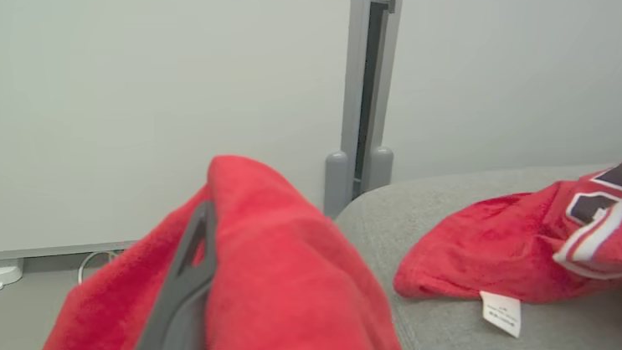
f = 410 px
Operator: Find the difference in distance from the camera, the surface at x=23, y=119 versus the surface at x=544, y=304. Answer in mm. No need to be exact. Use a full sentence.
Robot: Subtracting the depth of the surface at x=544, y=304 from that of the surface at x=23, y=119 gives 297 mm.
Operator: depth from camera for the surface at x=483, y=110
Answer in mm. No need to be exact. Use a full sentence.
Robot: The surface at x=483, y=110 sits 775 mm from the camera.
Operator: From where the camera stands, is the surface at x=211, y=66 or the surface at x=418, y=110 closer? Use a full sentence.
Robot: Depth-wise, of the surface at x=211, y=66 and the surface at x=418, y=110, the nearer is the surface at x=211, y=66.
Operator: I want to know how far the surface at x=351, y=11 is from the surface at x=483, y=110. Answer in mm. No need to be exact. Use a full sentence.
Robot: The estimated distance from the surface at x=483, y=110 to the surface at x=351, y=11 is 300 mm.
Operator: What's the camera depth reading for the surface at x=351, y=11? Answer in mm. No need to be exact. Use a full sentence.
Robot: The depth at the surface at x=351, y=11 is 642 mm.
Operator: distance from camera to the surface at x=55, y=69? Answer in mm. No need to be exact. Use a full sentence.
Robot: The camera is separated from the surface at x=55, y=69 by 579 mm.
